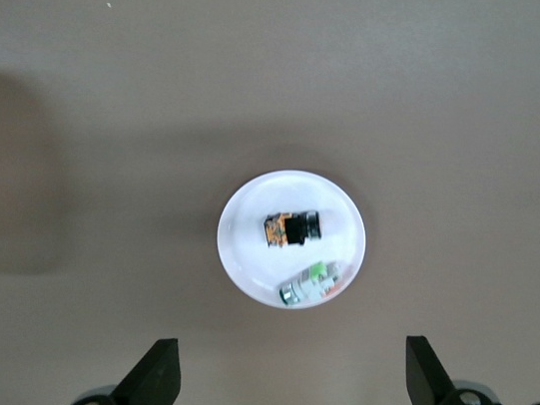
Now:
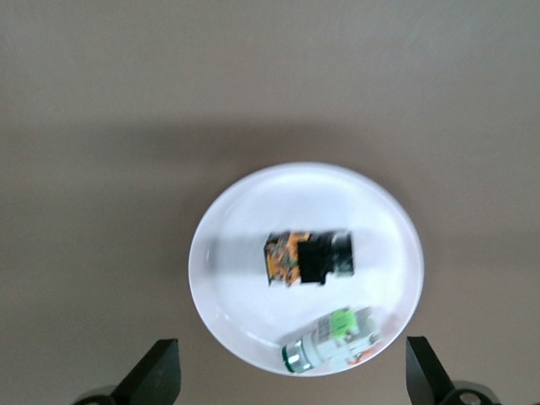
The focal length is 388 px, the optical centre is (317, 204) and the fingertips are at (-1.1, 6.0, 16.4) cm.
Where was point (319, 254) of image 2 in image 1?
[298, 225]
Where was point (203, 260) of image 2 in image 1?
[226, 233]
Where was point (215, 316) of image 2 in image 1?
[235, 271]
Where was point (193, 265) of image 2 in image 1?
[220, 236]
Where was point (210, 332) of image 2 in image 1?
[232, 281]
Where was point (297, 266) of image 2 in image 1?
[285, 234]
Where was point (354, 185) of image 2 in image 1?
[319, 182]
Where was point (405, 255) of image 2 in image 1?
[355, 227]
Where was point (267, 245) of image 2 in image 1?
[266, 222]
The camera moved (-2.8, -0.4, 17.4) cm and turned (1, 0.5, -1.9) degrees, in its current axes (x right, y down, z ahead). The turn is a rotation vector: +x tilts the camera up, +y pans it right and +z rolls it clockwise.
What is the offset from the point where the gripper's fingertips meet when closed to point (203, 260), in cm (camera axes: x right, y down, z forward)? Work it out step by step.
Match in image 1: (226, 233)
Lens distortion: small
With the camera's turn undone = (226, 233) rotated by (-1, -0.5, 1.9) degrees = (221, 237)
Shift in y = 237 - 260 = -23 px
Pixels from centre = 237 - 204 = 33 px
Depth = (focal length * move down - pixels from centre * move ahead) / shift = (388 * (-0.4) - 33 * 17.4) / (-23) = (-155.2 - 574.2) / (-23) = -729.4 / (-23) = 31.7 cm
Right of the camera ≈ -9.4 cm
Down from the camera ≈ 4.7 cm
From the fingertips = (right, down, depth) - fingertips = (-9.4, 4.7, 31.7) - (-1.1, 6.0, 16.4) = (-8.3, -1.3, 15.3) cm
Would closing now pinch that exact spot? no
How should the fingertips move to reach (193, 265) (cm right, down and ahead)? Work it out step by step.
Match in image 1: (220, 236)
Lens distortion: small
With the camera's turn undone = (220, 236) rotated by (-1, -0.5, 1.9) degrees = (215, 240)
Shift in y = 240 - 265 = -25 px
Pixels from centre = 240 - 204 = 36 px
Depth = (focal length * move down - pixels from centre * move ahead) / shift = (388 * (-0.4) - 36 * 17.4) / (-25) = (-155.2 - 626.4) / (-25) = -781.6 / (-25) = 31.3 cm
Right of the camera ≈ -10.1 cm
Down from the camera ≈ 5.0 cm
From the fingertips = (right, down, depth) - fingertips = (-10.1, 5.0, 31.3) - (-1.1, 6.0, 16.4) = (-9.0, -1.0, 14.9) cm
Would closing now pinch that exact spot? no
